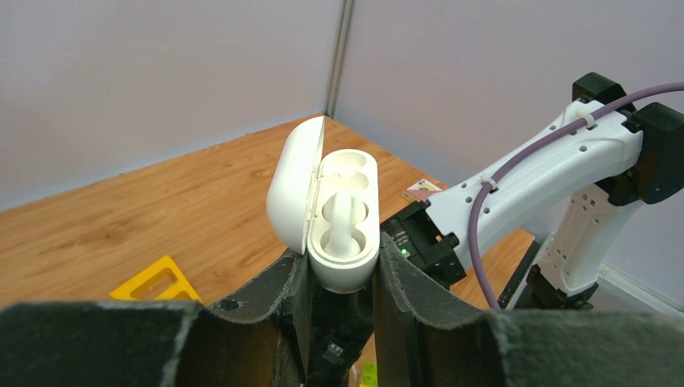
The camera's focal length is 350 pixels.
[request] Quick one: depth of pixel [448, 162], in centimetres? Digits only.
[reply] 93.9
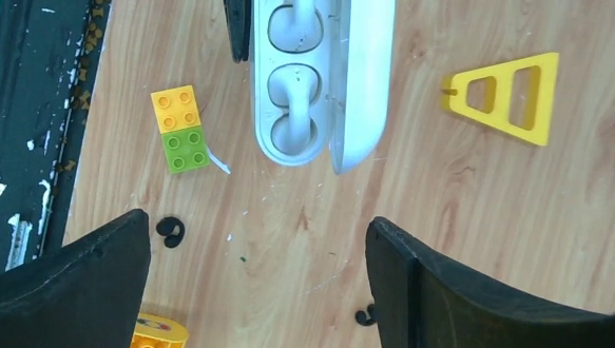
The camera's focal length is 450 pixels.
[request] Quick one: depth of pixel [515, 243], in centimetres? Digits only.
[reply] 51.7
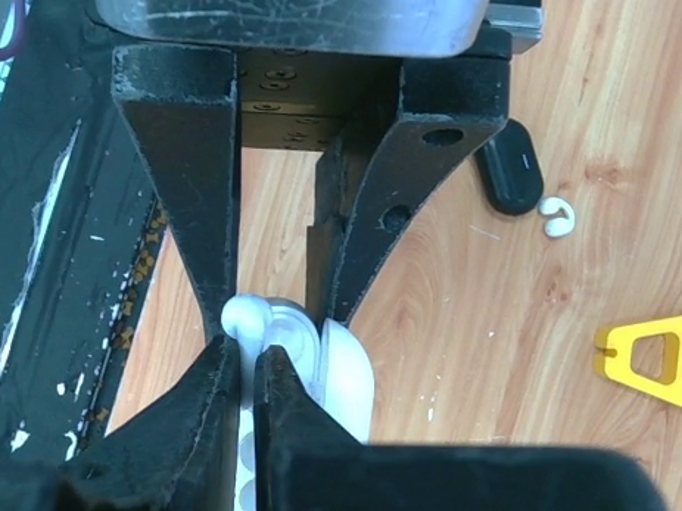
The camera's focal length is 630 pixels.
[request] Quick one: depth of pixel [650, 398], in centimetres? Digits only.
[reply] 47.0
